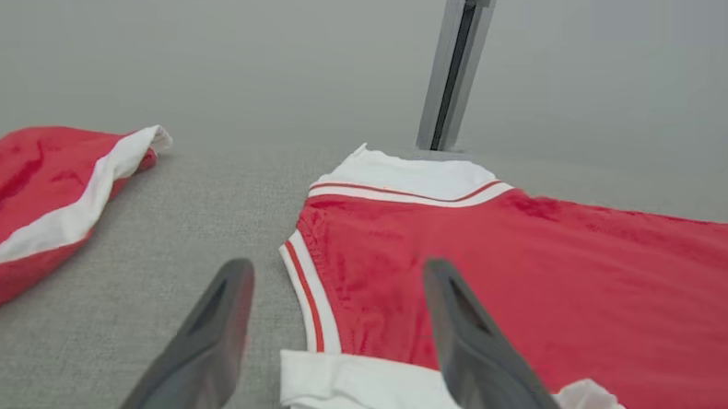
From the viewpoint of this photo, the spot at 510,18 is 77 centimeters away.
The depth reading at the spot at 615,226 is 34 centimeters.
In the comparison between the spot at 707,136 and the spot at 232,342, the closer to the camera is the spot at 232,342.
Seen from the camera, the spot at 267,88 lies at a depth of 77 centimeters.
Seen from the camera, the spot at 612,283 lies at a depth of 27 centimeters.
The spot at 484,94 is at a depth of 83 centimeters.
